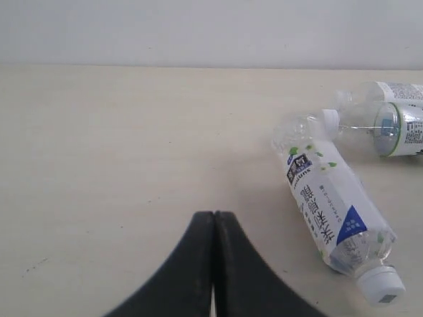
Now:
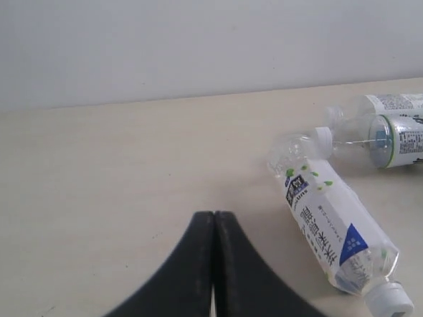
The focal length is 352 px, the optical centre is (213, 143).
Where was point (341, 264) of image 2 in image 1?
[338, 244]
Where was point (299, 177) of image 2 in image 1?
[303, 156]
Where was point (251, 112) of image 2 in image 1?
[257, 88]
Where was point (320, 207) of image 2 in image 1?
[321, 187]
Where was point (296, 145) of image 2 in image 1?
[302, 125]
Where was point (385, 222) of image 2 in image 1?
[382, 209]
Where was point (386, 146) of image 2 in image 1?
[392, 134]
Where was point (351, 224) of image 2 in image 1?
[352, 206]
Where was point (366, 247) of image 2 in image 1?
[364, 229]
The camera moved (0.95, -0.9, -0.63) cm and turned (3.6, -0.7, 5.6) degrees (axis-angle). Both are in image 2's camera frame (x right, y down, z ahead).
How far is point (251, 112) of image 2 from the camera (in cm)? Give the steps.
Same point in image 1: (257, 88)
Lens distortion: small
Corrected for the turn = (257, 88) rotated by (-3.6, 0.7, -5.6) degrees = (257, 106)
Shift in x = 257 - 251 = 6 px, too small to triangulate
Depth by eye: about 62.5 cm
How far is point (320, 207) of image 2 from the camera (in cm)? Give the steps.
Same point in image 1: (321, 187)
Lens distortion: small
Corrected for the turn = (321, 187) rotated by (-3.6, 0.7, -5.6) degrees = (332, 199)
Shift in x = 332 - 320 = 12 px
Pixels from centre = 332 - 213 = 119 px
Depth = (focal length * move right - pixels from centre * move ahead) / shift = (352 * 0.95 - 119 * (-0.63)) / 12 = (334.4 - (-74.97)) / 12 = 409.37 / 12 = 34.1 cm
